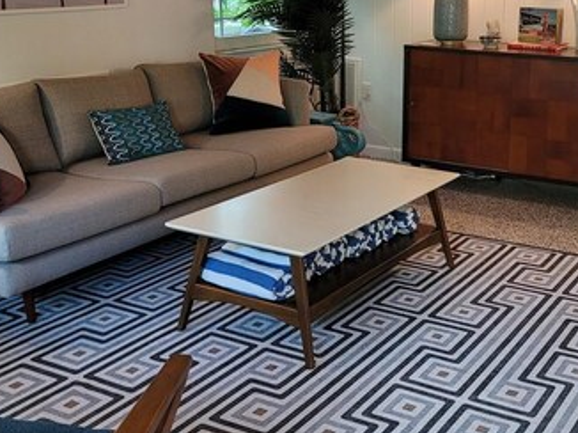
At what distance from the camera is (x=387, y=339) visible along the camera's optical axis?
2963 millimetres

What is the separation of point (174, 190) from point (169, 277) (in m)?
0.39

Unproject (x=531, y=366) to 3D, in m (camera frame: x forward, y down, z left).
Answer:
(2.72, 0.52, -0.83)

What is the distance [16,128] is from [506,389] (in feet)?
7.49

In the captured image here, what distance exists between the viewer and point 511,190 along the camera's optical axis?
4.73 m

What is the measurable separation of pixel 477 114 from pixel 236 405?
2.57 metres

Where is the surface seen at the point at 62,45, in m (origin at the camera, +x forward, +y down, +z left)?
(4.03, -0.84, 1.09)

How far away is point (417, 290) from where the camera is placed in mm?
3374

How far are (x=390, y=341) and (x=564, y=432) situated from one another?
0.78 meters

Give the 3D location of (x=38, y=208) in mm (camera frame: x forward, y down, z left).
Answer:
(3128, -36, 920)

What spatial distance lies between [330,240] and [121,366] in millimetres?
843

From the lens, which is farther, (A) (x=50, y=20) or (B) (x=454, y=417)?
(A) (x=50, y=20)

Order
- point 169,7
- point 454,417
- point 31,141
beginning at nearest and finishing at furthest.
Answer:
point 454,417 → point 31,141 → point 169,7

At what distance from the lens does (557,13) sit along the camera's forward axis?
177 inches

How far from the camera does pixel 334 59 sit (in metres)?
5.08

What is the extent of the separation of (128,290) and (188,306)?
548 mm

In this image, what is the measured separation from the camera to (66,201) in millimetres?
3199

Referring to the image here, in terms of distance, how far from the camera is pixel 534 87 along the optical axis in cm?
427

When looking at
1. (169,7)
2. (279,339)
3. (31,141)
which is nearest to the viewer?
(279,339)

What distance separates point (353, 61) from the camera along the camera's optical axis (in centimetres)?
544

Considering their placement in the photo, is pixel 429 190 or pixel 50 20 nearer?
pixel 429 190

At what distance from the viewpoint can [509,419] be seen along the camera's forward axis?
7.95 ft

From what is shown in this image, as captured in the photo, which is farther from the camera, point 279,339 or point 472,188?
point 472,188
